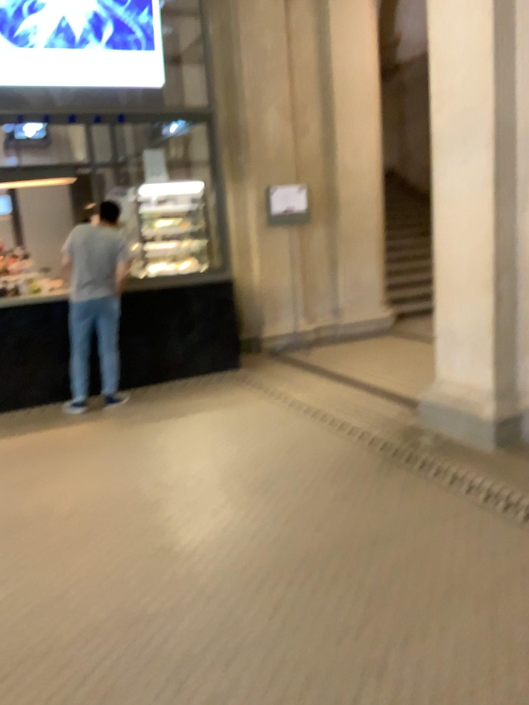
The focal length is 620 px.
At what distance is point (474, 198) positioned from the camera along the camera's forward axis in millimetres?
3725

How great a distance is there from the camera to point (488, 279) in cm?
372

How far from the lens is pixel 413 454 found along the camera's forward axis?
380 cm

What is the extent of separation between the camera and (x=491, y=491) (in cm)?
320

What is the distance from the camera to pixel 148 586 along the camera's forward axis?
2.60 metres

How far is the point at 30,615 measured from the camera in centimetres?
245

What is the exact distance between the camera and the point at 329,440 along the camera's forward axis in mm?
4154

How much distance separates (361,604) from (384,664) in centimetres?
33

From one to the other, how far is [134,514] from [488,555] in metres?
1.76

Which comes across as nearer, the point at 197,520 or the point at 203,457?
the point at 197,520

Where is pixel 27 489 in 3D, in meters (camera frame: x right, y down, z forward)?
(-1.42, 0.82, 3.73)

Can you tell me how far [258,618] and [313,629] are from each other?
0.22 metres

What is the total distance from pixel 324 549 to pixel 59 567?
1.20 m

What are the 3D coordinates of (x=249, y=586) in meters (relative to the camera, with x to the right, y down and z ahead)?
(-0.06, 0.96, 2.55)

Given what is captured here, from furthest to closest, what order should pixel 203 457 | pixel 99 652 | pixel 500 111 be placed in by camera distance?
1. pixel 203 457
2. pixel 500 111
3. pixel 99 652

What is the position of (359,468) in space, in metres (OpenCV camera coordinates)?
(0.56, 0.69, 3.65)

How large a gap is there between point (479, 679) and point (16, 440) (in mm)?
3731

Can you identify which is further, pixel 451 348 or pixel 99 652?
pixel 451 348

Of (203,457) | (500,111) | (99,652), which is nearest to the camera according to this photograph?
(99,652)

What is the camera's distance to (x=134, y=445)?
4351 mm

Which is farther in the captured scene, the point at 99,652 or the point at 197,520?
the point at 197,520

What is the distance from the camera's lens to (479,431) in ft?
12.7

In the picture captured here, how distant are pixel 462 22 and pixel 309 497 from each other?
9.11 ft
